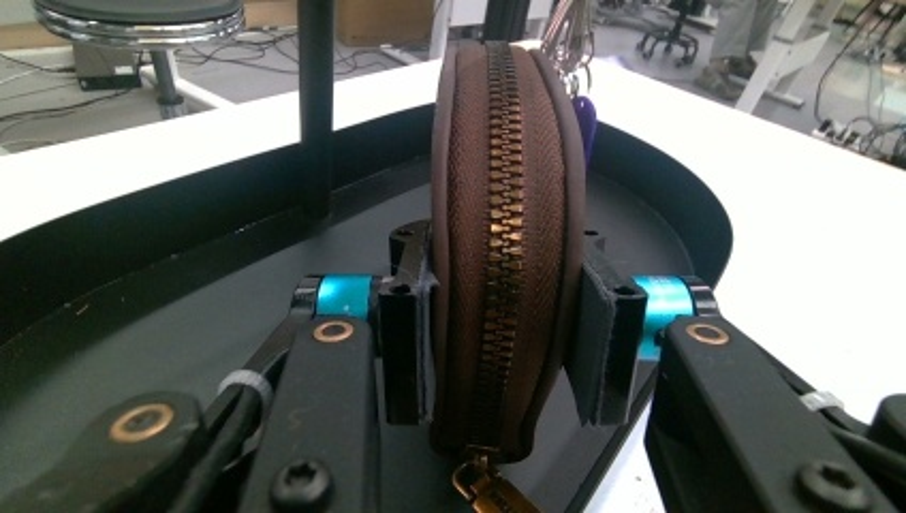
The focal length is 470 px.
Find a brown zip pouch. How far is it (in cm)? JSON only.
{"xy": [507, 157], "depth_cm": 8.2}
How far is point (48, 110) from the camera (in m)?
1.430
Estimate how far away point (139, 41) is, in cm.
74.1
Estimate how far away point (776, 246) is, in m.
0.240
